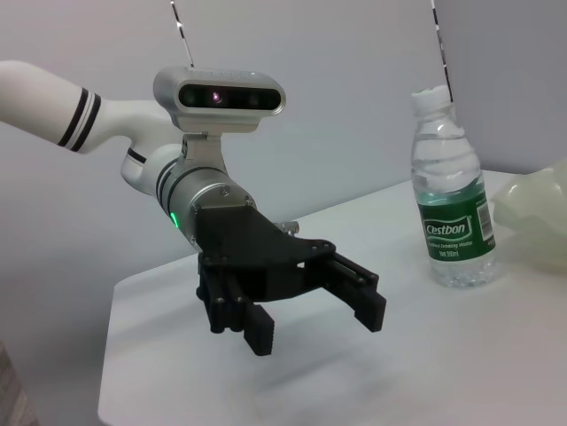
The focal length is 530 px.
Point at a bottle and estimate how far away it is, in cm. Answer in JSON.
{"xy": [447, 209], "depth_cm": 46.4}
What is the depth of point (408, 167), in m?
0.932
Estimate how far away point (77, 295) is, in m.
0.838
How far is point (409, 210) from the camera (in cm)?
75.9
